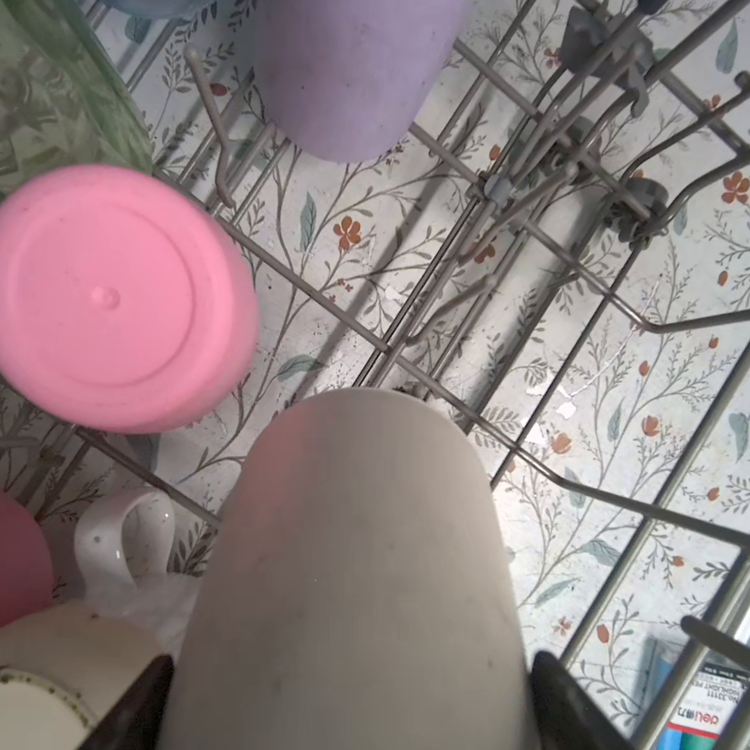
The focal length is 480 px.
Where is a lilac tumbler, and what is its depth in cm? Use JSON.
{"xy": [357, 41], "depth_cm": 14.9}
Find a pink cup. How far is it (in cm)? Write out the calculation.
Pixel: (114, 289)
Edges: (30, 399), (194, 206)
Apparent size = √((194 - 30)² + (399 - 206)²) = 253 px
Real size ≈ 5.8 cm
Depth = focal length · real size / apparent size = 480 · 5.8 / 253 = 11.0 cm
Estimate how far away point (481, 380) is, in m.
0.273
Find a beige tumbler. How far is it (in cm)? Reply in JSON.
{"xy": [347, 715], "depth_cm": 6.3}
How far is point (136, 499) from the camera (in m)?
0.186
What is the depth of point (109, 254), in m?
0.113
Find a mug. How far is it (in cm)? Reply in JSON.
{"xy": [13, 706], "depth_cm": 12.7}
